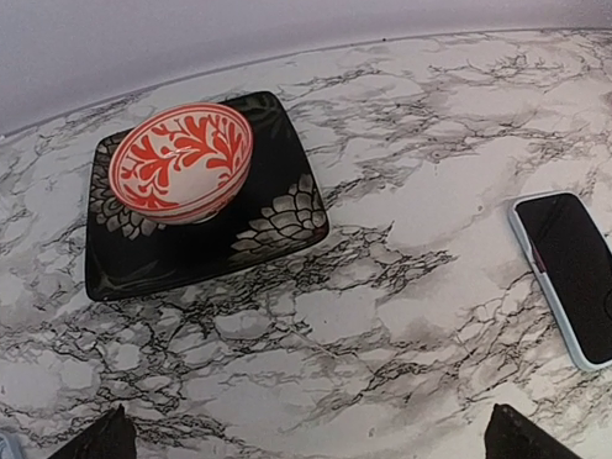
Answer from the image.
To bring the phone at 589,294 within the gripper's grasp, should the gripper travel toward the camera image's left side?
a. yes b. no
b
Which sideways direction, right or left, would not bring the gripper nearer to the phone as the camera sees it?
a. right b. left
b
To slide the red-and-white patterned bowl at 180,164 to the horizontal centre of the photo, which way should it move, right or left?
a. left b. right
b
